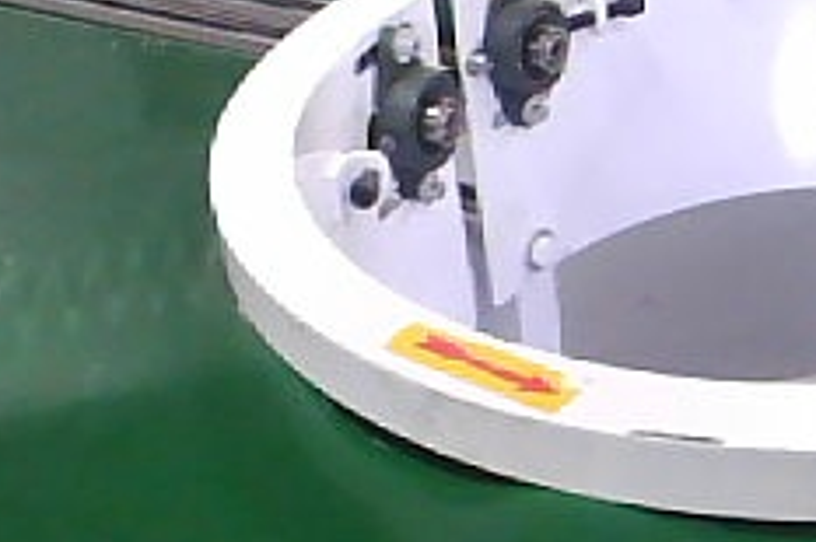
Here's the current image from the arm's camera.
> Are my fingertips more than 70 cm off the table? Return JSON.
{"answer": false}
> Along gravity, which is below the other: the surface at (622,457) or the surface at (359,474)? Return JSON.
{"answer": "surface at (359,474)"}
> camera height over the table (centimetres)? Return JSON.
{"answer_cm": 39.5}
